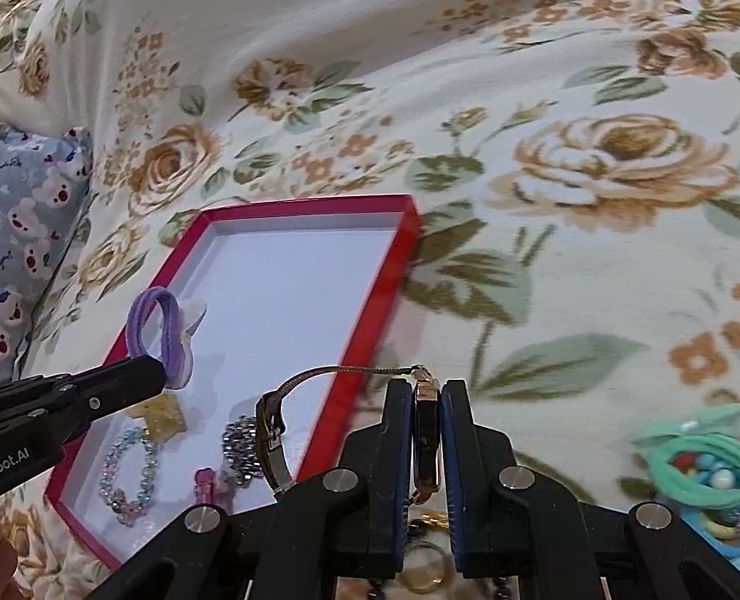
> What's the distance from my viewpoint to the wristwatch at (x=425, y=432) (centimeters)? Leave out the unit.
11.6
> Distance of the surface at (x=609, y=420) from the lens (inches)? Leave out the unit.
6.5
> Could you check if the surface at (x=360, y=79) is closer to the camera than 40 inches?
yes
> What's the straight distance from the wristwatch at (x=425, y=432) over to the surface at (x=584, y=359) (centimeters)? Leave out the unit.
11.0
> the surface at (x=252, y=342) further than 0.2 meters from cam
yes
